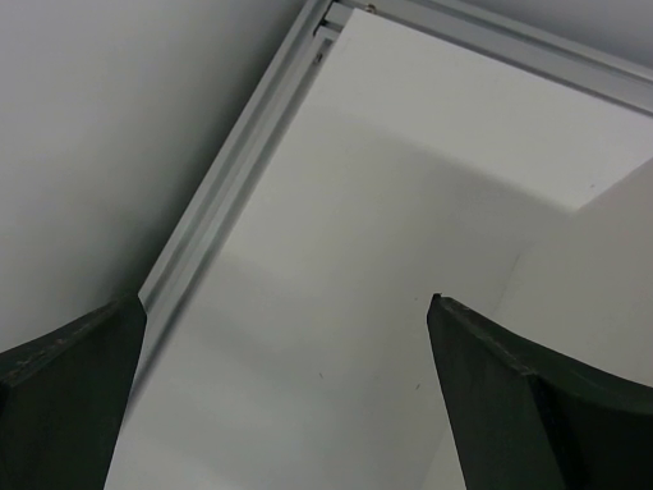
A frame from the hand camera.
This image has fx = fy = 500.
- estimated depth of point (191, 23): 0.422 m.
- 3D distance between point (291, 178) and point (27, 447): 0.356 m.
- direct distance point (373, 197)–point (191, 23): 0.215 m.
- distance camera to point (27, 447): 0.086 m.
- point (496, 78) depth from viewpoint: 0.441 m.
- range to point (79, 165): 0.372 m.
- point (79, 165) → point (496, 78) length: 0.353 m.
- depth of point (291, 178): 0.429 m.
